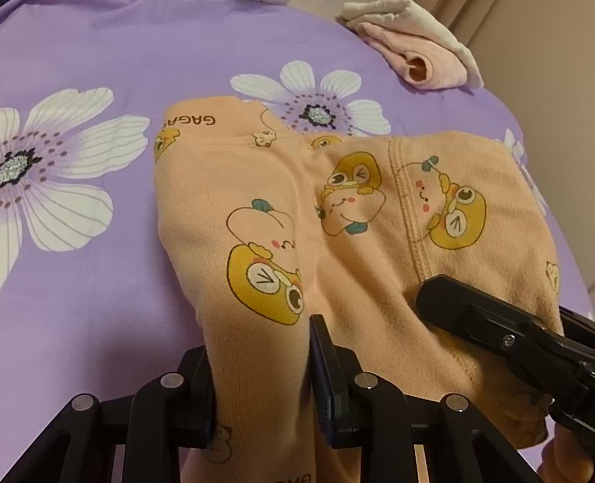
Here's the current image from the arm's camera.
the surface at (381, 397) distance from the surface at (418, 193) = 92 millimeters.
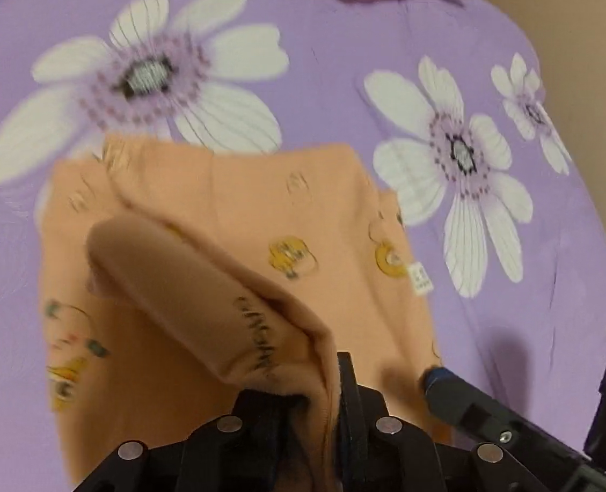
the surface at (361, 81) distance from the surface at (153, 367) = 275 millimeters.
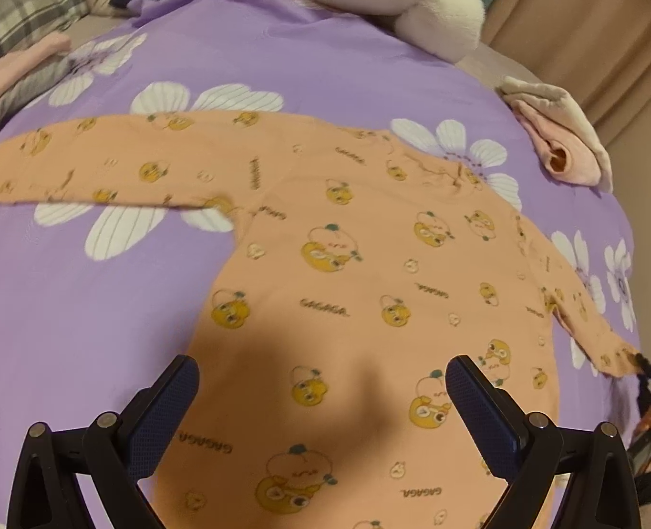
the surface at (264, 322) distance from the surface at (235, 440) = 74 millimeters.
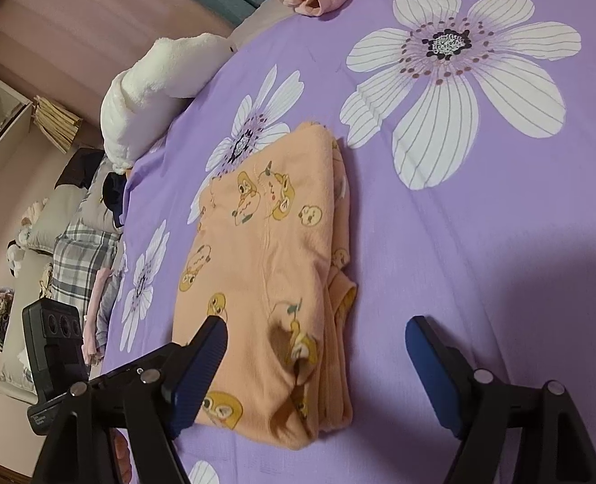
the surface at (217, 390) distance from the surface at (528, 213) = 191 millimeters.
